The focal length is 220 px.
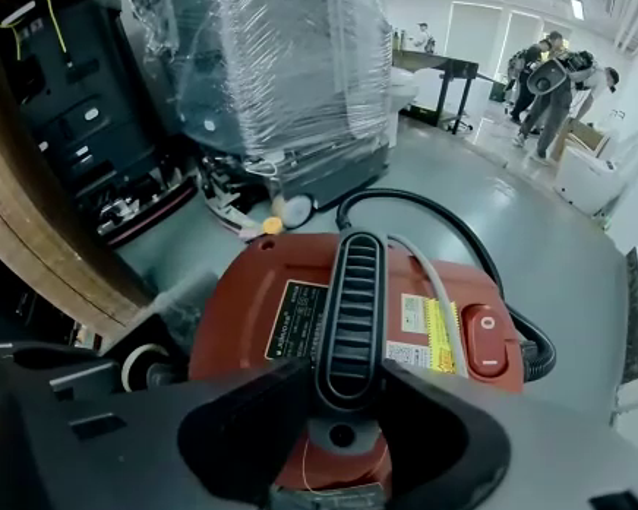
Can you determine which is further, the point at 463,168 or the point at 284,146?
the point at 463,168

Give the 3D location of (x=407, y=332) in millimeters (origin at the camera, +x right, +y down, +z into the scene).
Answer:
(59, 53, 138)

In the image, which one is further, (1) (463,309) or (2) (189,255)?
(2) (189,255)

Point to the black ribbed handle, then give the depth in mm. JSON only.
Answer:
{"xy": [348, 288], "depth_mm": 115}

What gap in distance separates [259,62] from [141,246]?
2.771 feet

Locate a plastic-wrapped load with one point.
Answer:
(265,40)

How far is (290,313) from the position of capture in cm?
14.9

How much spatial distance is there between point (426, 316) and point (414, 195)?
2.838ft

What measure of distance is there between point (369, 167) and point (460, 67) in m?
1.352

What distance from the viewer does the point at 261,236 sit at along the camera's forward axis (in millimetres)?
690

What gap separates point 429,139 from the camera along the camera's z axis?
1.322m

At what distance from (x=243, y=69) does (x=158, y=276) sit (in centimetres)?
70.7

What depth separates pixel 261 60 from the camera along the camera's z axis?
404 mm

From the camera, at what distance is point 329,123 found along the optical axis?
0.616m

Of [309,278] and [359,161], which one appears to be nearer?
[309,278]

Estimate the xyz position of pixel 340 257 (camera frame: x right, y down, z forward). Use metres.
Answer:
(0.012, 0.002, 0.127)

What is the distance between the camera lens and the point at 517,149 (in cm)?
172.0

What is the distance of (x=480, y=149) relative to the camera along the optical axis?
1265mm

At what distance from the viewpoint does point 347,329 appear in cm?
10.5
